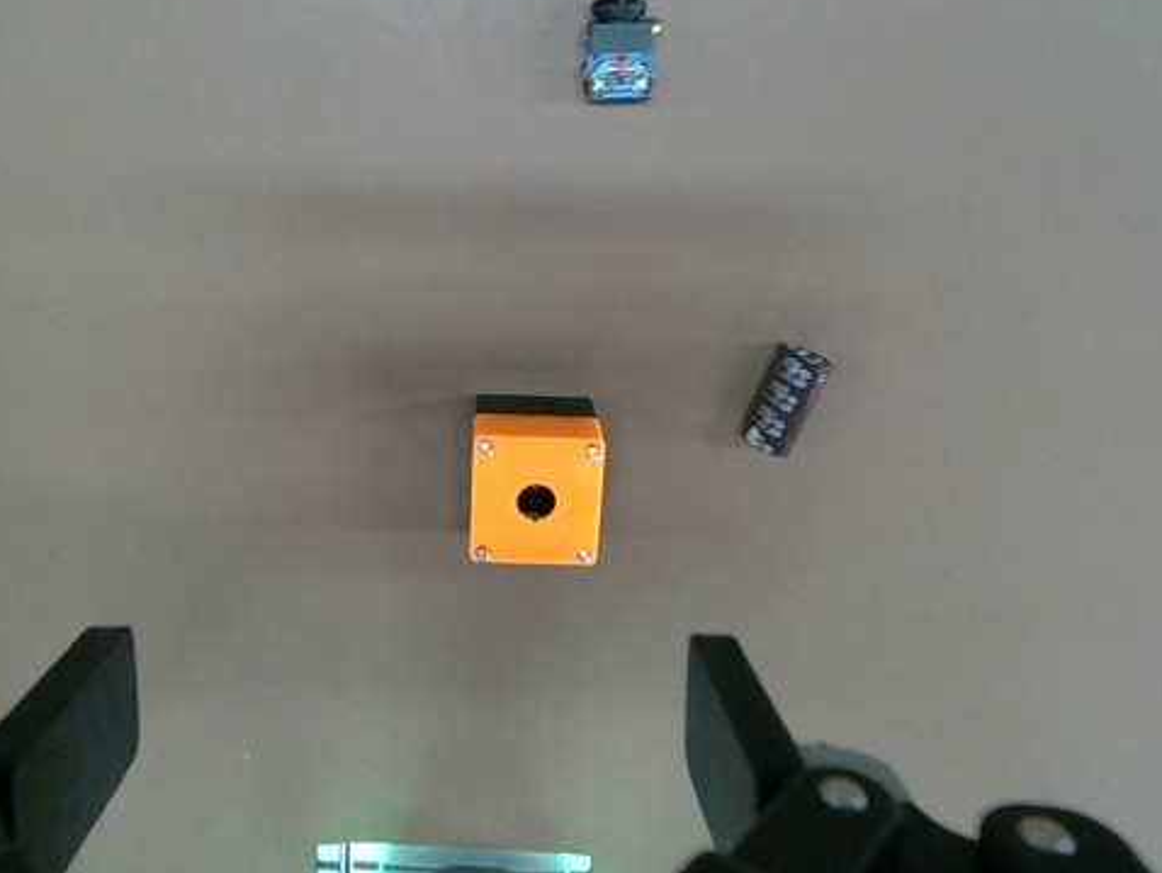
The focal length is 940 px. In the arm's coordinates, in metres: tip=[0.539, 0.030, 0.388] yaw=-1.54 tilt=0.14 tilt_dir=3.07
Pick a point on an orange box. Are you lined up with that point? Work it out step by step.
Orange box: at (538, 446)
Spot straight below the gripper: (466, 244)
Error right in the picture ≈ 0.039 m
Error up in the picture ≈ -0.100 m
Picture right, in the arm's axes = (cos(yaw), sin(yaw)) = (cos(-1.54), sin(-1.54)) = (0.031, -1.000)
Picture up, in the arm's axes = (-sin(yaw), cos(yaw)) = (1.000, 0.031)
Move = error right × picture right + error up × picture up = 0.039 × (0.031, -1.000) + (-0.100) × (1.000, 0.031) = (-0.099, -0.042) m
Goal = tip + move = (0.539, 0.030) + (-0.099, -0.042) = (0.440, -0.012) m
Length of the move = √((-0.099)² + (-0.042)²) = 0.108 m
Lined up (within 0.02 m)? 0.108 ≥ 0.02, so no
